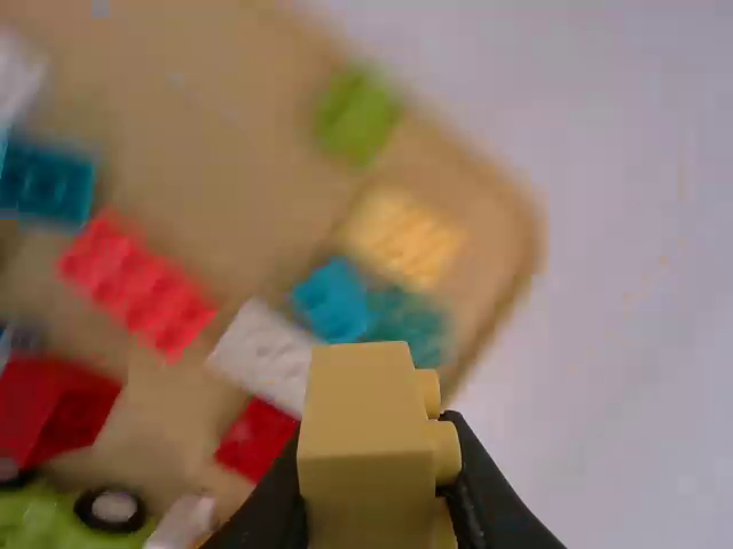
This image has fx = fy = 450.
Going straight from the light green brick @ (356, 114) to the red brick @ (135, 286) covers 116 mm.
The distance of the surface at (503, 443) from the white brick @ (265, 356) is about 129 mm.
Measured from the camera, the red brick @ (135, 286) sits behind the pale yellow block @ (369, 440) by 118 mm.
The distance from the camera to the white brick @ (265, 356) is 189 mm.
The light green brick @ (356, 114) lies at roughly 189 mm from the camera.
The camera sees the surface at (372, 239) at a depth of 203 mm.
In this photo, of the surface at (86, 279) and the surface at (503, 443), the more distant one is the surface at (503, 443).
When the surface at (78, 40) and the surface at (586, 160) are compared by distance to the camera, the closer is the surface at (78, 40).
